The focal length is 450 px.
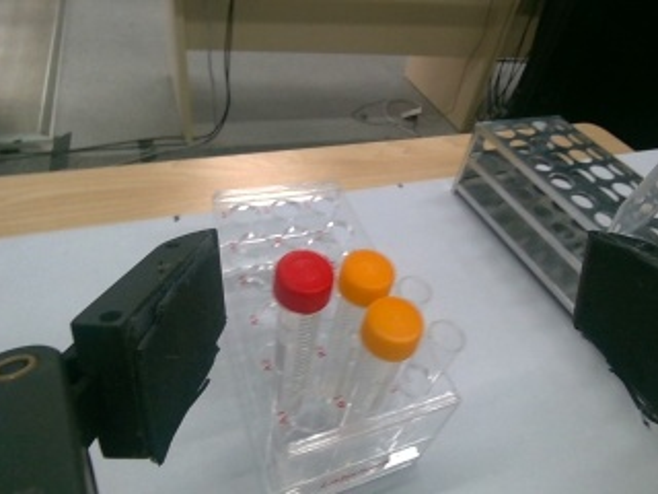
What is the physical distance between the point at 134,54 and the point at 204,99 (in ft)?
1.788

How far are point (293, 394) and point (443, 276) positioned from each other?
0.193m

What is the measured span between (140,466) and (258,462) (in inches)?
2.21

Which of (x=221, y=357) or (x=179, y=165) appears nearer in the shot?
(x=221, y=357)

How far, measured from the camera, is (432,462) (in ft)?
0.786

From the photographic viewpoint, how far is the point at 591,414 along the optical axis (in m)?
0.271

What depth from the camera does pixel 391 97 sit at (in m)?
2.147

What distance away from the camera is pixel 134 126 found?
1.664 metres

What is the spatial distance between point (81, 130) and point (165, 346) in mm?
1793

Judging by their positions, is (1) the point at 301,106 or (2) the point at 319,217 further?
(1) the point at 301,106

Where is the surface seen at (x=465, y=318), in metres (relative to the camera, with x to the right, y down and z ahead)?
(0.098, 0.051, 0.315)

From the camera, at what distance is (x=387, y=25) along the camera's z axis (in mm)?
1531

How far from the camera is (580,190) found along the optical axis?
32.1 cm

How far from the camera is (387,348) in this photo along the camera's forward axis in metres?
0.149

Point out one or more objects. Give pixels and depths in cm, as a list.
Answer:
- red-capped tube (303, 280): 15.1 cm

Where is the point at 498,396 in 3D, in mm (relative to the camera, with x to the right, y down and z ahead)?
(106, 93, 273)

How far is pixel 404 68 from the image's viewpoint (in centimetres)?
242.0
